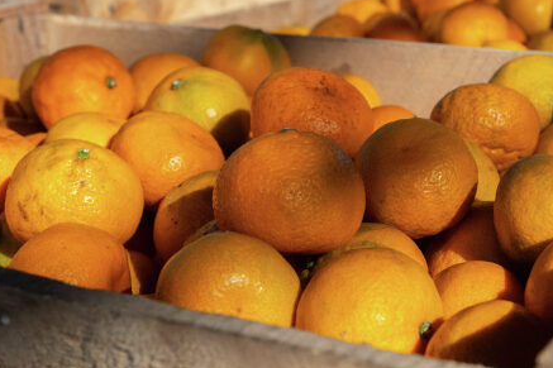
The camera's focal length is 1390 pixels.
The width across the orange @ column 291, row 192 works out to 7 cm.
